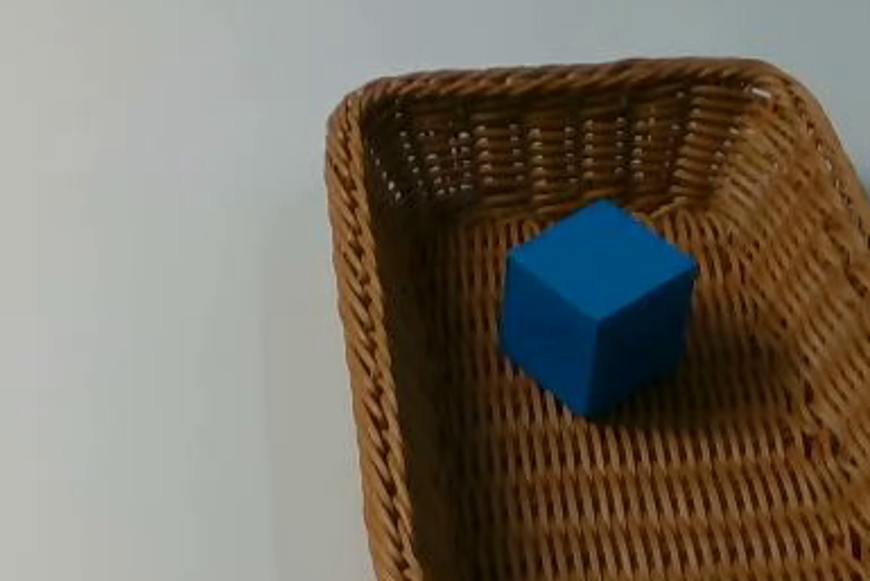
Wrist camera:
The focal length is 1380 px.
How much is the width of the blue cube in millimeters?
roughly 77mm
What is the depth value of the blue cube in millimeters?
It's about 490mm away.
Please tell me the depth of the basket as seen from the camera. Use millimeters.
491mm from the camera.
